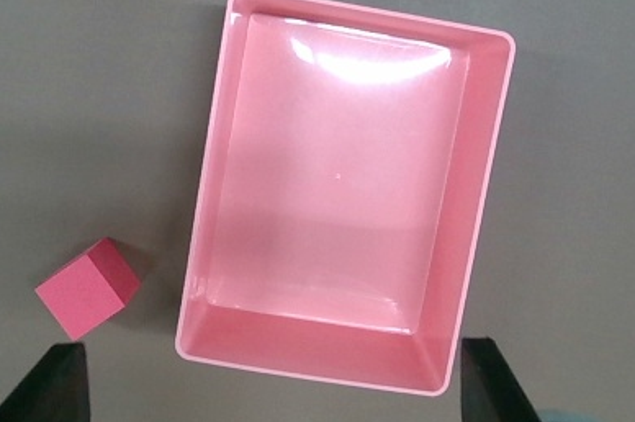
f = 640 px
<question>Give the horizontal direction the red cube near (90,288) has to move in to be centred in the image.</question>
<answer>right</answer>
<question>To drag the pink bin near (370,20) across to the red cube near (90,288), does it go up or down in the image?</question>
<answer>down</answer>
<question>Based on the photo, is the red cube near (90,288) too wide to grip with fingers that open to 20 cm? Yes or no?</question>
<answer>No</answer>
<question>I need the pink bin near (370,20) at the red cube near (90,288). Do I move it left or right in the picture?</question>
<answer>left</answer>
